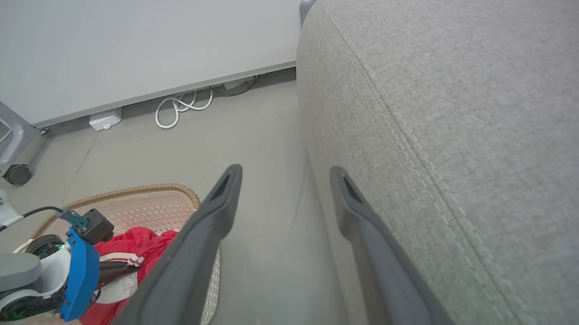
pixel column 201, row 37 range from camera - 57.6 centimeters
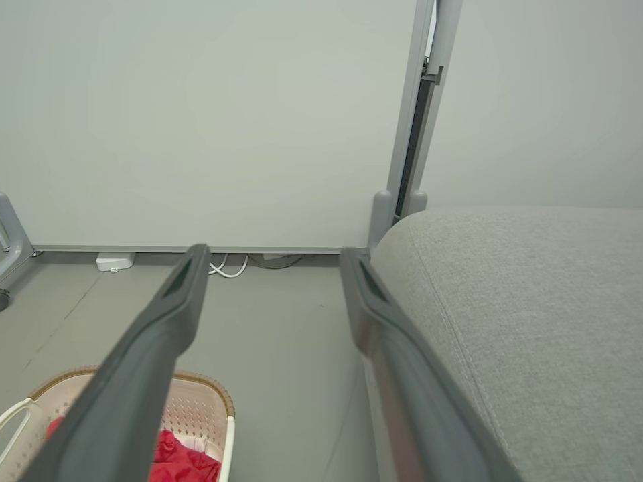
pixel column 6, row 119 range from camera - 60.1 centimeters
